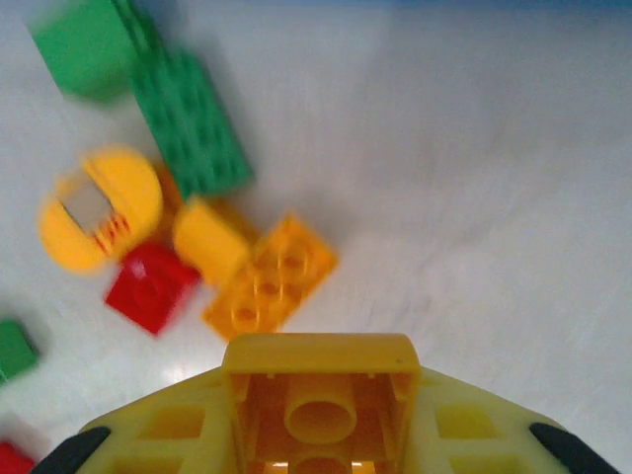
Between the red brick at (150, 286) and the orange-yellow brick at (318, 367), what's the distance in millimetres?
130
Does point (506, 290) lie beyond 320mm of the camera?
No
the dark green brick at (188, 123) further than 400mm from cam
No
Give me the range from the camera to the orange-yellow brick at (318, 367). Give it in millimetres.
71
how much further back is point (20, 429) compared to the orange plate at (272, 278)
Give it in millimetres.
49
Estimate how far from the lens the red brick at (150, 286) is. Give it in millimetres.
177
